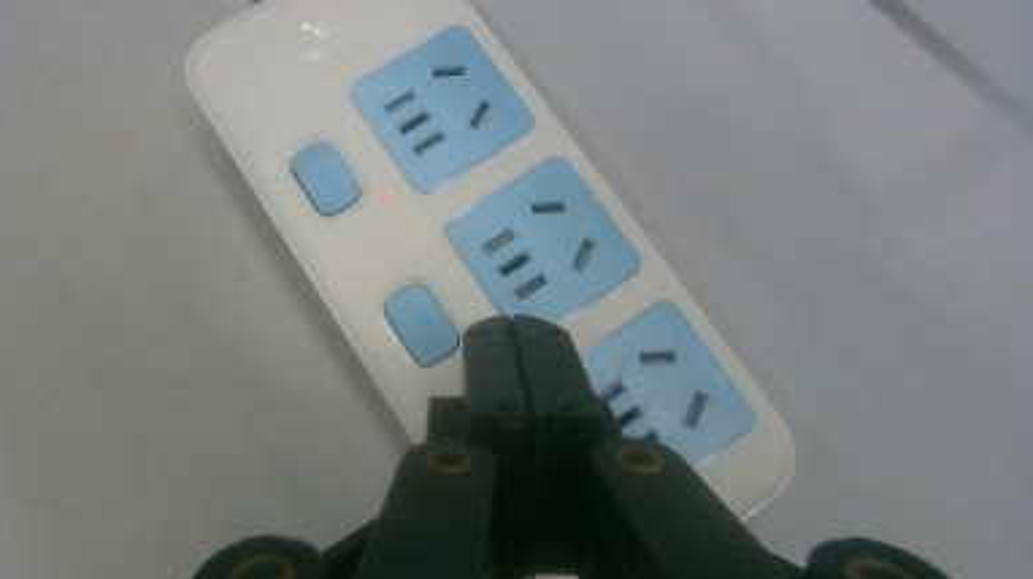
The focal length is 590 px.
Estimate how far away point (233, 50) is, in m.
0.145
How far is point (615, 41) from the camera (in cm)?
18.0
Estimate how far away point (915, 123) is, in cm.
17.6
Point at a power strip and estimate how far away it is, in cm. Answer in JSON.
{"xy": [450, 215], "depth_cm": 13.7}
